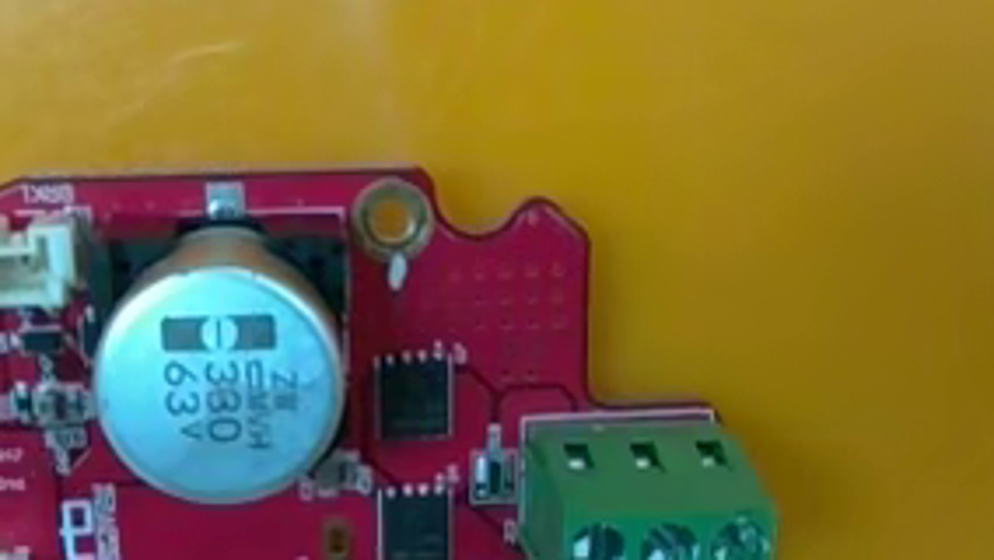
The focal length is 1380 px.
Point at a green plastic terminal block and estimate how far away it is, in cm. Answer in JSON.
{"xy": [673, 498], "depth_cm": 9.7}
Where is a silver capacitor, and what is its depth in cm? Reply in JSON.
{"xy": [218, 369], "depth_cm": 8.7}
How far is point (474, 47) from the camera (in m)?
0.10
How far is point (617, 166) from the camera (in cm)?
10.5
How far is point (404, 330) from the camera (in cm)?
10.5
